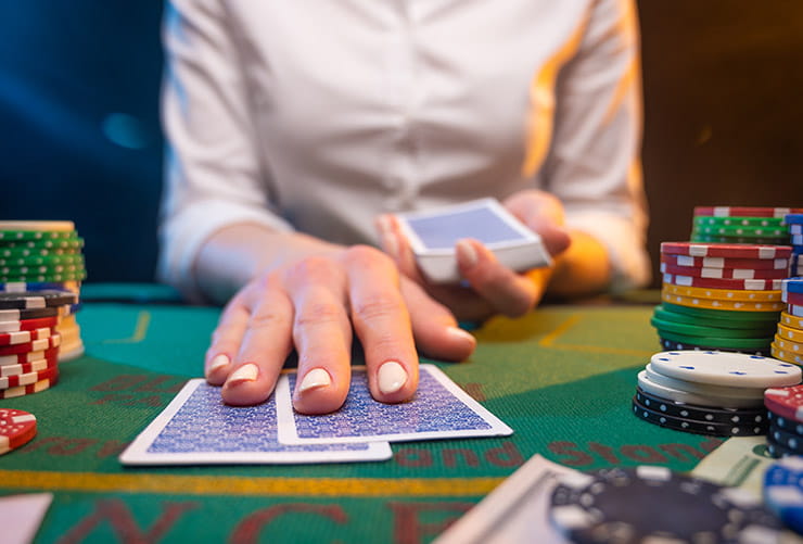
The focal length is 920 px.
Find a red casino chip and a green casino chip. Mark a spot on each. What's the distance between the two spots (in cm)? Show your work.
Red casino chip: at (725, 262), depth ≈ 28.0 cm
Green casino chip: at (713, 321), depth ≈ 28.2 cm
Difference in the image plane ≈ 1.9 cm
Depth difference = 28.2 - 28.0 = 0.2 cm
Total distance = sqrt(difference in the image plane^2 + depth difference^2) = sqrt(1.9^2 + 0.2^2) = 1.9 cm
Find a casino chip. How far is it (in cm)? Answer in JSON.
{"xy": [726, 369], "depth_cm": 24.1}
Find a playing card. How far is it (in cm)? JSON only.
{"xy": [230, 435], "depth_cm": 22.6}
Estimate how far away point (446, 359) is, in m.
0.309
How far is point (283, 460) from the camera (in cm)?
21.2
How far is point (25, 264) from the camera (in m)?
0.324
